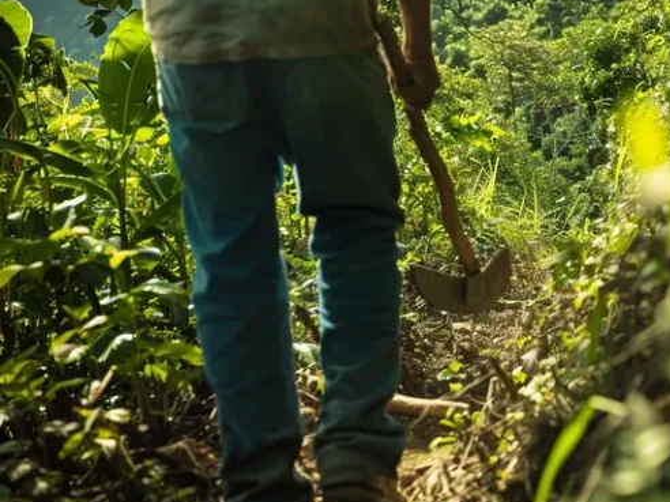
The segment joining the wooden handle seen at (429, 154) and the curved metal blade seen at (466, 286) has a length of 0.33 m.
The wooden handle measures 0.04 m across.
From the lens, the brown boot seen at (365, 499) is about 2.34 m away.
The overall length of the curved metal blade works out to 0.19 m.
